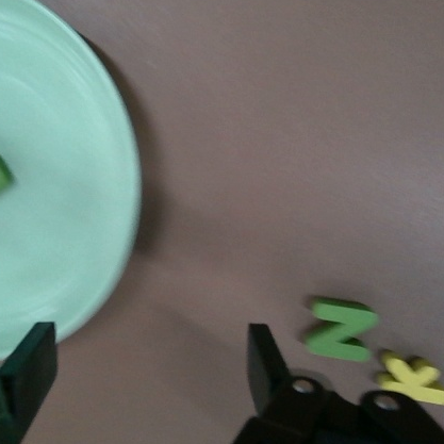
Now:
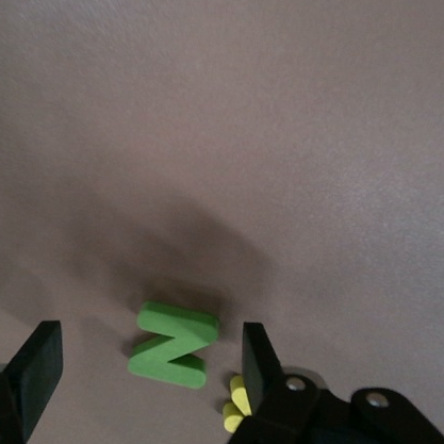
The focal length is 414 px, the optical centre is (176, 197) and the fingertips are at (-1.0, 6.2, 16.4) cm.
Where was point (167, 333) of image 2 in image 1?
[338, 320]
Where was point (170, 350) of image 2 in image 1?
[339, 333]
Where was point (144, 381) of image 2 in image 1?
[320, 358]
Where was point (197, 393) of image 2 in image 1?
[359, 366]
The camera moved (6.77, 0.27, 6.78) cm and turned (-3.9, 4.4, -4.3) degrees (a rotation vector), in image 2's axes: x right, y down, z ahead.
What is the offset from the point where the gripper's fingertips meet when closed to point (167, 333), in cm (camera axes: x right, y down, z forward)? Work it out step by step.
Match in image 1: (338, 320)
Lens distortion: small
With the camera's turn undone = (338, 320) rotated by (3.9, -4.4, 4.3) degrees = (292, 297)
Parallax in x = 292 − 167 = 125 px
Pixels from centre = 292 − 176 = 116 px
Depth = (focal length × move right − pixels from centre × move ahead) ÷ parallax = (414 × 6.77 − 116 × 6.78) ÷ 125 = (2802.78 − 786.48) ÷ 125 = 2016.3 ÷ 125 = 16.1 cm
Right of the camera = (x − centre x) × depth ÷ focal length = (167 − 176) × 16.1 ÷ 414 = -0.4 cm
Down from the camera = (y − centre y) × depth ÷ focal length = (333 − 197) × 16.1 ÷ 414 = 5.3 cm
Offset = (right, down, depth) − fingertips = (-0.4, 5.3, 16.1) − (-1.0, 6.2, 16.4) = (0.6, -0.9, -0.3) cm
Between the fingers? yes
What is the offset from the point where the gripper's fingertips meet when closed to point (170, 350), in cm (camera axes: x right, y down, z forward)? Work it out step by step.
Match in image 1: (339, 333)
Lens distortion: small
With the camera's turn undone = (339, 333) rotated by (3.9, -4.4, 4.3) degrees = (291, 309)
Parallax in x = 291 − 170 = 121 px
Pixels from centre = 291 − 176 = 115 px
Depth = (focal length × move right − pixels from centre × move ahead) ÷ parallax = (414 × 6.77 − 115 × 6.78) ÷ 121 = (2802.78 − 779.7) ÷ 121 = 2023.08 ÷ 121 = 16.7 cm
Right of the camera = (x − centre x) × depth ÷ focal length = (170 − 176) × 16.7 ÷ 414 = -0.2 cm
Down from the camera = (y − centre y) × depth ÷ focal length = (350 − 197) × 16.7 ÷ 414 = 6.2 cm
Offset = (right, down, depth) − fingertips = (-0.2, 6.2, 16.7) − (-1.0, 6.2, 16.4) = (0.8, 0.0, 0.3) cm
Between the fingers? yes
